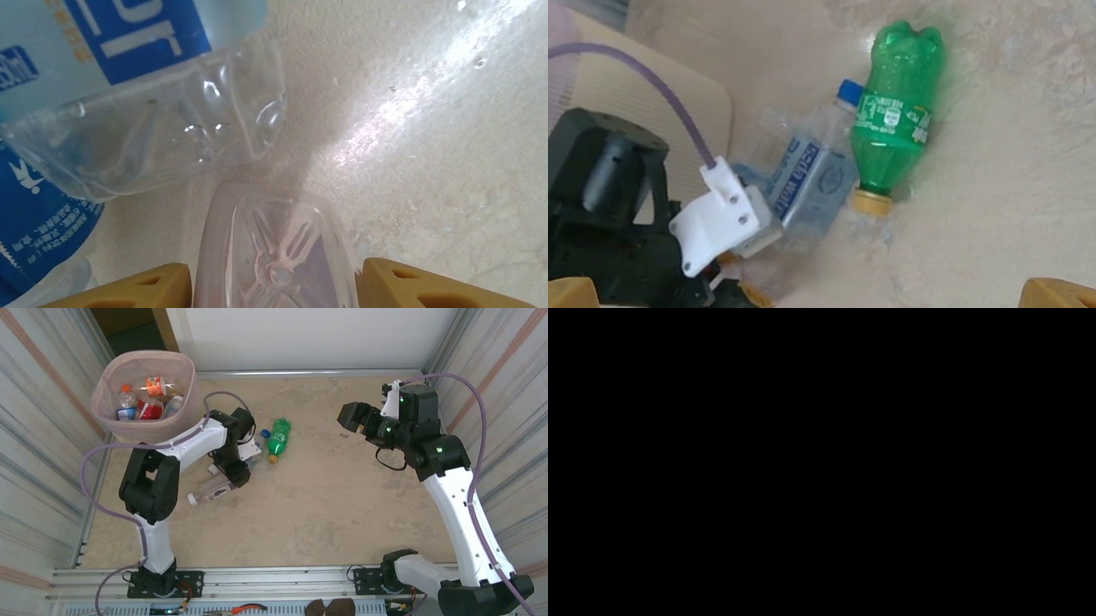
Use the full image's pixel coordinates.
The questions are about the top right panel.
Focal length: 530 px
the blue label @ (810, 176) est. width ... 6.7 cm
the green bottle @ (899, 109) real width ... 5.9 cm
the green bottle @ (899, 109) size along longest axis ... 14.1 cm
